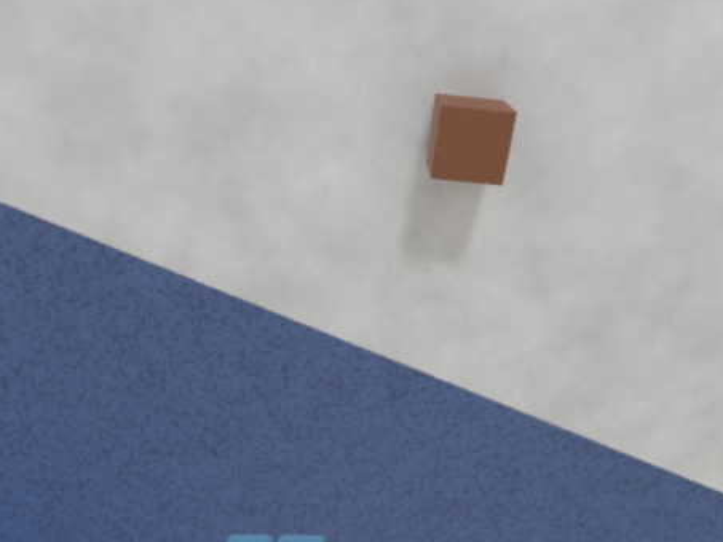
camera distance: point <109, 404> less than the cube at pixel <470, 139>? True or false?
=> False.
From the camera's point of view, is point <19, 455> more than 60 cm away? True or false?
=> True.
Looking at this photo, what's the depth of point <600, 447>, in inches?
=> Around 59.0 in.
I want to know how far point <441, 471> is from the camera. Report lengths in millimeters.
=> That's 1543 mm.
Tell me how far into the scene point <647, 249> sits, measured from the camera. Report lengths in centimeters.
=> 35.9 cm from the camera.
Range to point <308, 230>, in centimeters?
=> Approximately 36.0 cm.
